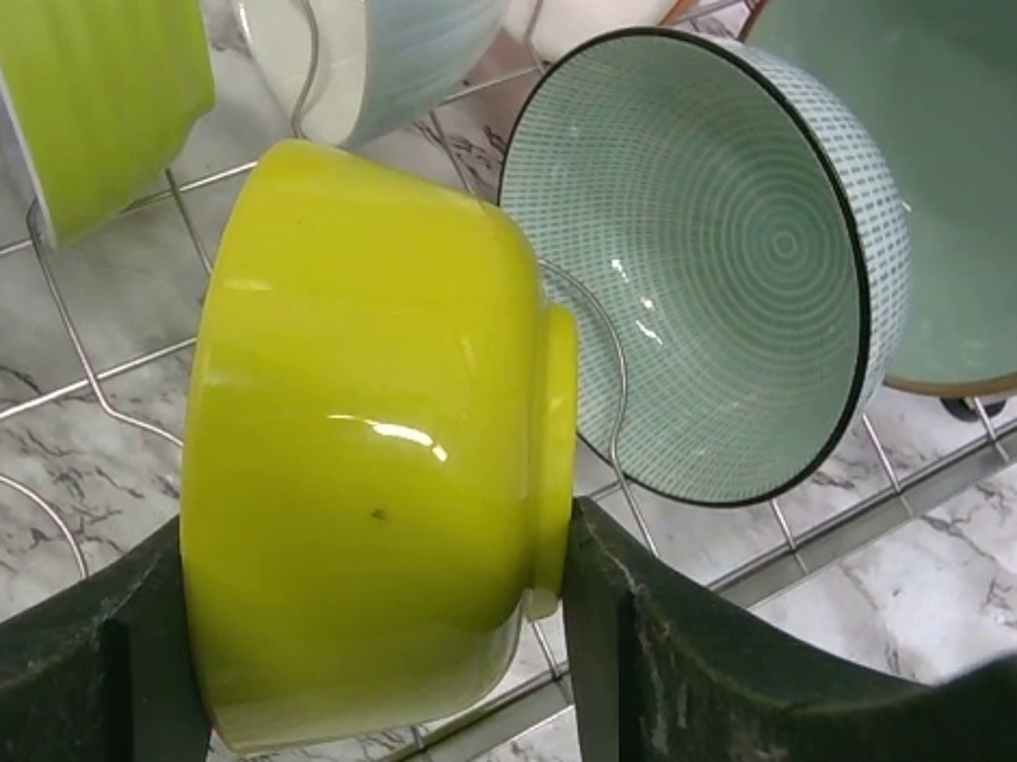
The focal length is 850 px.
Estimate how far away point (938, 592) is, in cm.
29.1
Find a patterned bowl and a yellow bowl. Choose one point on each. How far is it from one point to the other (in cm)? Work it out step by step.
Patterned bowl: pixel (712, 269), depth ≈ 23.1 cm
Yellow bowl: pixel (355, 401), depth ≈ 11.0 cm
Gap in the image plane ≈ 9.3 cm
Depth gap = 23.1 - 11.0 = 12.1 cm
Distance = √(gap in the image plane² + depth gap²) = √(9.3² + 12.1²) = 15.3 cm
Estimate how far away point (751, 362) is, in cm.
22.1
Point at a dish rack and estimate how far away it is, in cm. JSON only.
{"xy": [65, 323], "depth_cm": 26.2}
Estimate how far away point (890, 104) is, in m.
0.229
